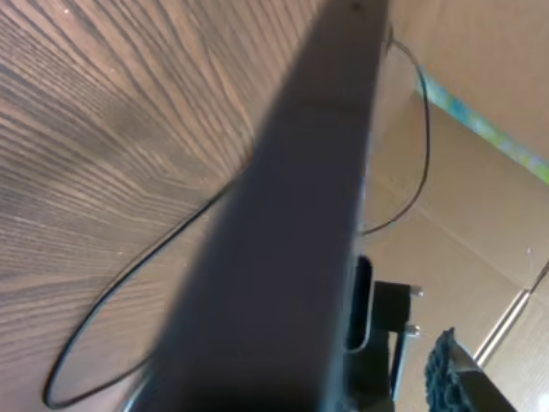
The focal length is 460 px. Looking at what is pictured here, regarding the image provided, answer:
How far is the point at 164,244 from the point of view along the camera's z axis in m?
0.403

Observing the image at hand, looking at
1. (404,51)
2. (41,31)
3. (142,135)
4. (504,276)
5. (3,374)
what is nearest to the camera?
(41,31)

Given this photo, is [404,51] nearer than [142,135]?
No

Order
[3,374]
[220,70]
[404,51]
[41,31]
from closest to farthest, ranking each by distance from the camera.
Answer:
[41,31] → [220,70] → [3,374] → [404,51]

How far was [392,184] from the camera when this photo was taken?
946 mm

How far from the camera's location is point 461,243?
2.943 feet

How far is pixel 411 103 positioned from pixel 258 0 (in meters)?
0.769

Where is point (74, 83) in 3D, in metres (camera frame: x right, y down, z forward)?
(-0.085, -0.053, 0.212)

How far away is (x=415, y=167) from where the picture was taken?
3.104ft

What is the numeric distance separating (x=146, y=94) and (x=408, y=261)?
0.760 metres

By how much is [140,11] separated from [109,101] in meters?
0.047

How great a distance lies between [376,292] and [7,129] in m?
0.167

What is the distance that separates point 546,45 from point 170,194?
0.567m

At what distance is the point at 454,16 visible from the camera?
2.272ft

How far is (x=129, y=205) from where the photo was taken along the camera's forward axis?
0.316 meters

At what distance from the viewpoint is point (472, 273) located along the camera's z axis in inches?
34.77

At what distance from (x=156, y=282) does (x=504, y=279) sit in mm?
722

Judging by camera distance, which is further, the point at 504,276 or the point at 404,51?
the point at 504,276

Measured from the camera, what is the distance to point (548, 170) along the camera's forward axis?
0.857 metres

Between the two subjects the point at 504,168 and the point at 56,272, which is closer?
the point at 56,272

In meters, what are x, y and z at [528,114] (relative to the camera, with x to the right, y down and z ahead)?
(0.454, -0.165, 0.755)

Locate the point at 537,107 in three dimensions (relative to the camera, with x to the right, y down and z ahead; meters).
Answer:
(0.451, -0.171, 0.723)

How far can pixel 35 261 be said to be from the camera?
27.5 cm
